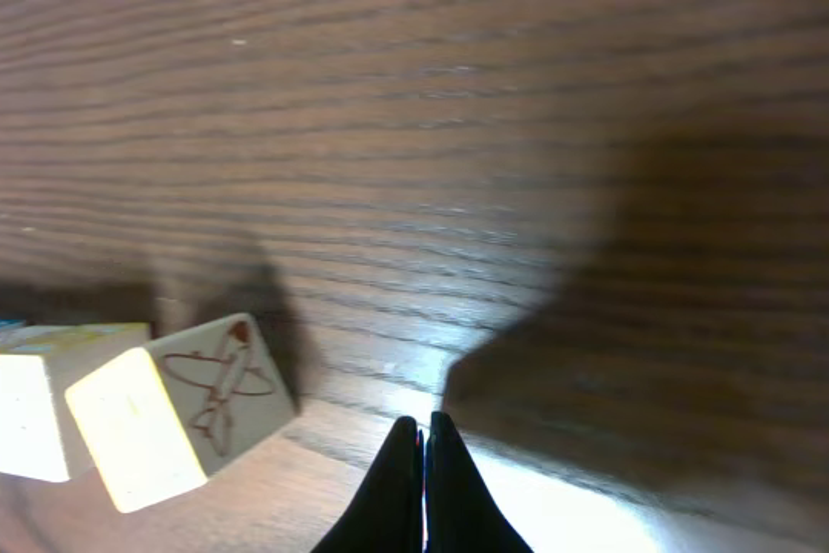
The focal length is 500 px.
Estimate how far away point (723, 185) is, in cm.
7.8
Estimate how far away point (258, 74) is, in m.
0.110
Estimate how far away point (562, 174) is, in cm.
8.7
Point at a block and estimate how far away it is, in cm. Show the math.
Location: (181, 401)
Opposite edges: (152, 342), (212, 474)
Size in the image = sqrt((212 - 152)^2 + (474 - 342)^2) = 145 px
True size ≈ 2.8 cm
Depth = focal length * true size / size in the image = 500 * 2.8 / 145 = 9.7 cm
